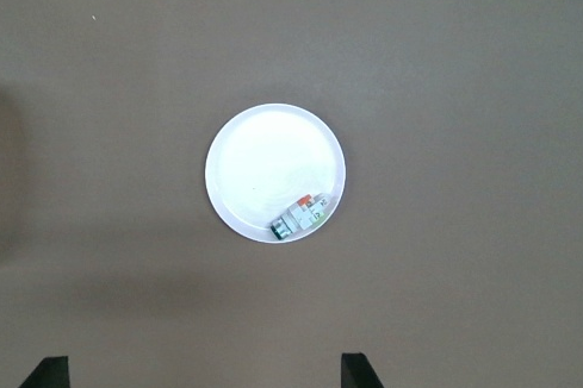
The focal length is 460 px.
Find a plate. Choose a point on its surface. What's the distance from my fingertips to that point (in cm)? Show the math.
Where the fingertips would meet: at (205, 363), depth ≈ 16.4 cm
Plate: at (274, 155), depth ≈ 61.8 cm
Ahead = object depth - fingertip depth = 61.8 - 16.4 = 45.4 cm
Right of the fingertips ≈ 6.2 cm
Down from the fingertips ≈ -11.4 cm
Total distance = √(ahead² + right² + down²) = √(45.4² + 6.2² + (-11.4)²) = 47.2 cm
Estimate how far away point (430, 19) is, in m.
0.595
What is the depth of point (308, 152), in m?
0.615
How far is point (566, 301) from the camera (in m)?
0.631
